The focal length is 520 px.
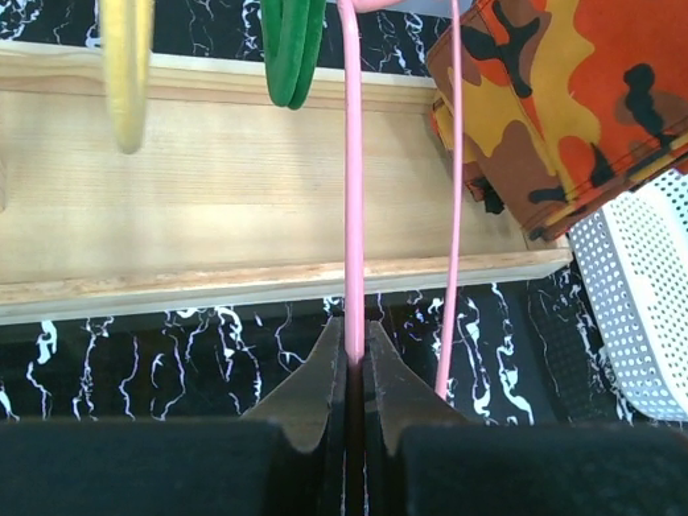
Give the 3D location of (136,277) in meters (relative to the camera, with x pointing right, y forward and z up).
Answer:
(-0.159, 0.401, -0.015)

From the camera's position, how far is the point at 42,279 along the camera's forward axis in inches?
16.69

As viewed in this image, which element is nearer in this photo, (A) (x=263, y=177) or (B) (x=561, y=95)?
(B) (x=561, y=95)

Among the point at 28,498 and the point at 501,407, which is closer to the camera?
the point at 28,498

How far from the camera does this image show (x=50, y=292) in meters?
0.379

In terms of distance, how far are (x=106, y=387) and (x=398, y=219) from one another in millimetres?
317

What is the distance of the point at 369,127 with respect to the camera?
59.1cm

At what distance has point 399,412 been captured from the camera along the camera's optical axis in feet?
0.268

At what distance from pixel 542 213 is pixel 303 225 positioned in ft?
0.739

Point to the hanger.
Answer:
(353,211)

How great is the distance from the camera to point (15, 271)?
0.421 m

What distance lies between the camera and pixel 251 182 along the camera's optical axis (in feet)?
1.697

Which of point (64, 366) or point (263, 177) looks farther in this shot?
point (263, 177)

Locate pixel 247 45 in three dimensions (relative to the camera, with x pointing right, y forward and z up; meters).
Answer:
(-0.110, 0.596, 0.243)

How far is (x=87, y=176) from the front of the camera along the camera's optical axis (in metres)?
0.470

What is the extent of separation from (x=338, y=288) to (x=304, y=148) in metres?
0.167

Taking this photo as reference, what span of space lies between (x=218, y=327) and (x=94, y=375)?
0.103 metres

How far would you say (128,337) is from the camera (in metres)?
0.430
